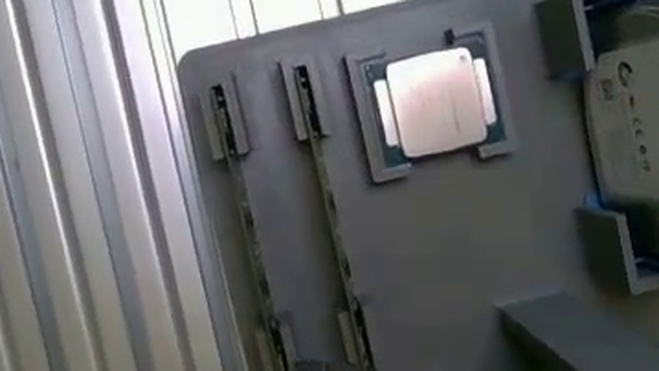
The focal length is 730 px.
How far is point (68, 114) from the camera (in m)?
0.331
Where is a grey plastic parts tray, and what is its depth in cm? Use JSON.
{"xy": [342, 236], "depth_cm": 32.5}
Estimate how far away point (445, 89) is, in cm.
30.8
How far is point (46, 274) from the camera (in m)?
0.335
